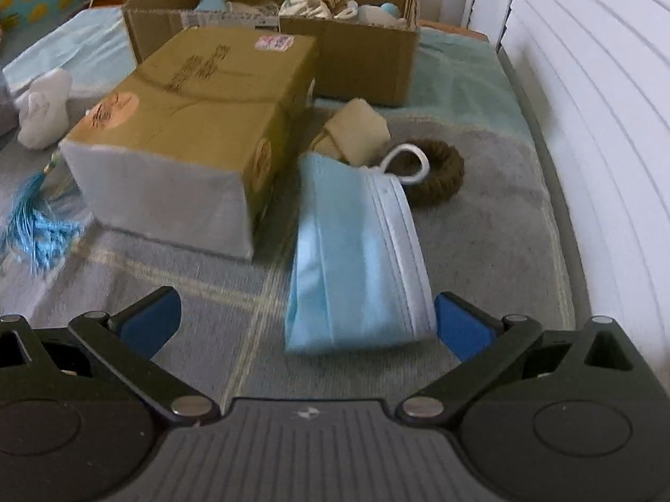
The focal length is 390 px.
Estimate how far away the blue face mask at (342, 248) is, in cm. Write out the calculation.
Actual size ≈ 4.7 cm
Endpoints: (296, 251), (419, 245)
Size in pixels = sqrt((419 - 296)^2 + (251 - 245)^2) = 123 px
Depth = focal length * actual size / size in pixels = 390 * 4.7 / 123 = 14.9 cm
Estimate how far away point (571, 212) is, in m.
0.22
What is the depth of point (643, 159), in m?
0.14
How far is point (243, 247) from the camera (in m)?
0.17
